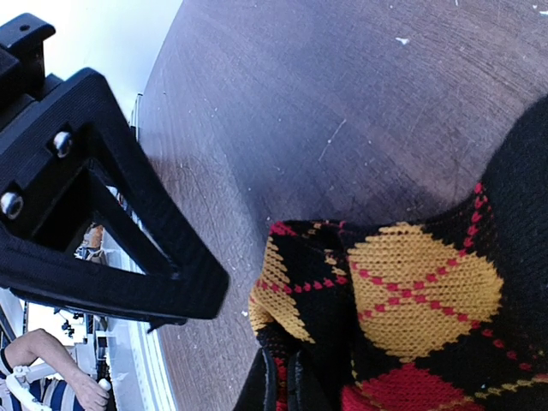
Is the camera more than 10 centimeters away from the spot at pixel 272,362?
No
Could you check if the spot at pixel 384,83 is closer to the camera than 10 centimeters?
Yes
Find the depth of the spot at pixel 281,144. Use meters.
Approx. 0.125 meters
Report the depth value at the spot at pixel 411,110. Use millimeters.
Approx. 77 millimeters
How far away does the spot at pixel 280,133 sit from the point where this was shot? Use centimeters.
Approx. 12.7 centimeters
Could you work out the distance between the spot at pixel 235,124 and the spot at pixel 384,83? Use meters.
Approx. 0.098 meters
